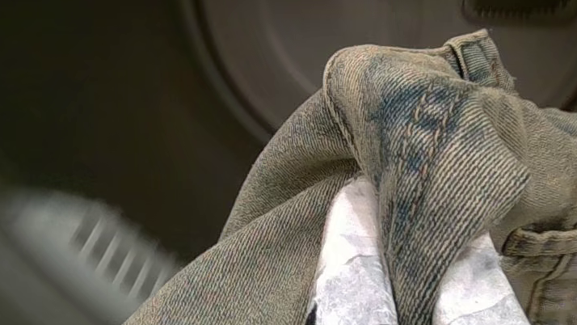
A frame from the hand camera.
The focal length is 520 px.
The dark dryer drum at (336, 13) is how far from point (258, 62), in m?
0.137 meters
Compute the depth of the dark dryer drum at (336, 13) in camera coordinates. In m, please.
0.792 meters
How far does the camera sit from point (272, 35), in m?
0.805 meters
Report the depth value at point (258, 62). In m, please.
0.806 meters
In this picture, how far from the camera is point (520, 34), in m?
0.718 meters
Please tell me the depth of point (539, 61) as seen from the camera. In m, please.
0.725 meters
